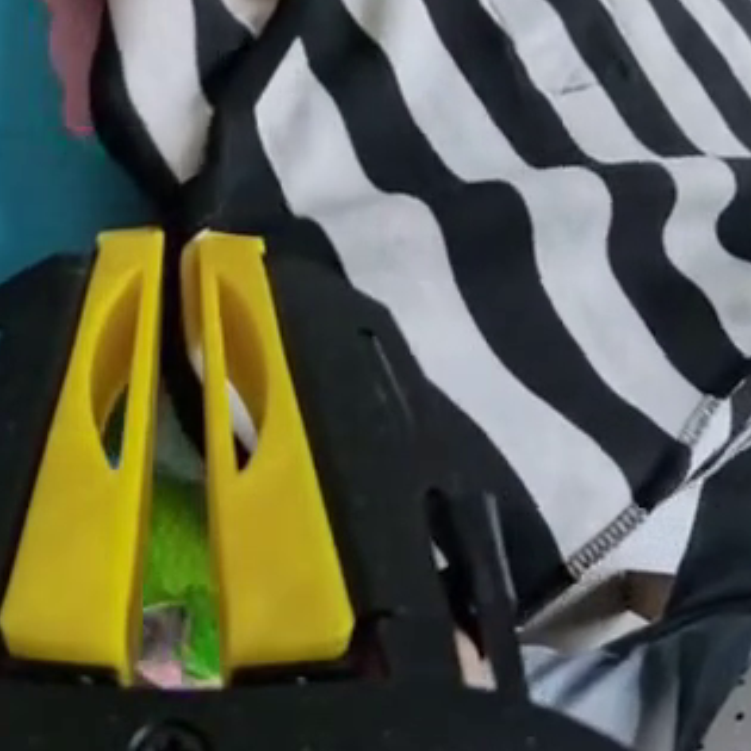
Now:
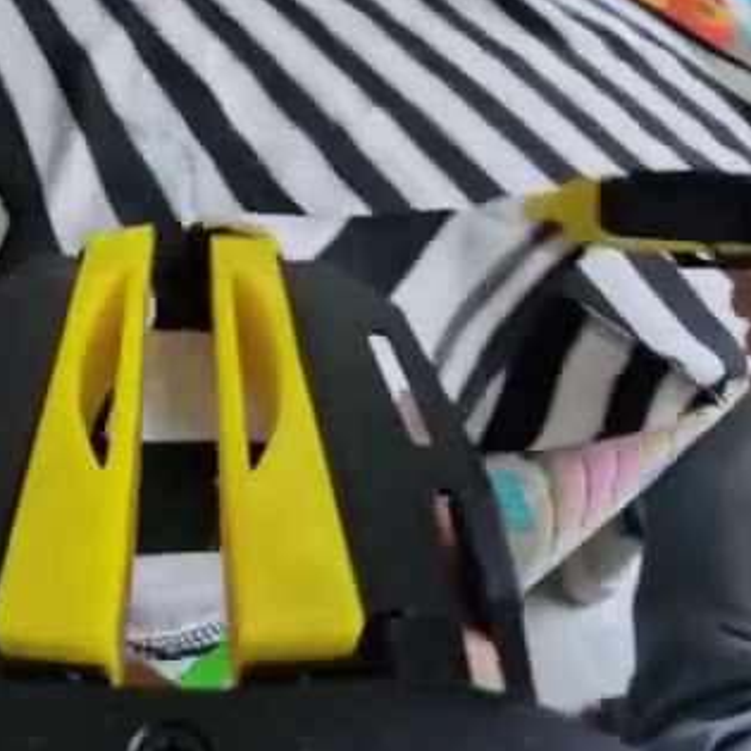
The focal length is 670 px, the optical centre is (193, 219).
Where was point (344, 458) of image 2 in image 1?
on the gripper
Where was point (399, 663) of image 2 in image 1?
on the gripper
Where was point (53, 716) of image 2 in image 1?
on the gripper
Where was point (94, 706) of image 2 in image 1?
on the gripper
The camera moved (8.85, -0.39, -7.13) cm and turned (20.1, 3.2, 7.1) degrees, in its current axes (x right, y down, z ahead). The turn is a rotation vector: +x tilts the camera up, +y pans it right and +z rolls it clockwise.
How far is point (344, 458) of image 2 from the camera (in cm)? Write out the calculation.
Same point in image 1: it moves with the camera, so can't triangulate
Depth by eye ≈ 7.8 cm
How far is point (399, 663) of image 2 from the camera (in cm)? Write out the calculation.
Same point in image 1: it moves with the camera, so can't triangulate
Depth by eye ≈ 5.6 cm
